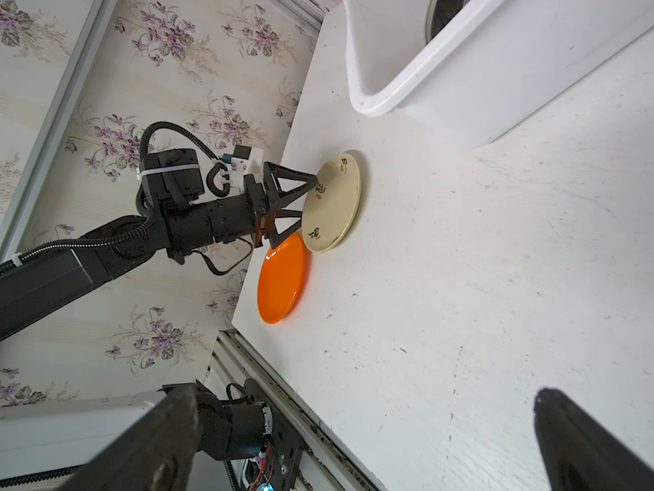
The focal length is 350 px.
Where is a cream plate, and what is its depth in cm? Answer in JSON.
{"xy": [332, 200], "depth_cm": 56.7}
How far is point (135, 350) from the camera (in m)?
0.700
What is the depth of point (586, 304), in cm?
25.5
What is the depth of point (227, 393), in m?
0.643
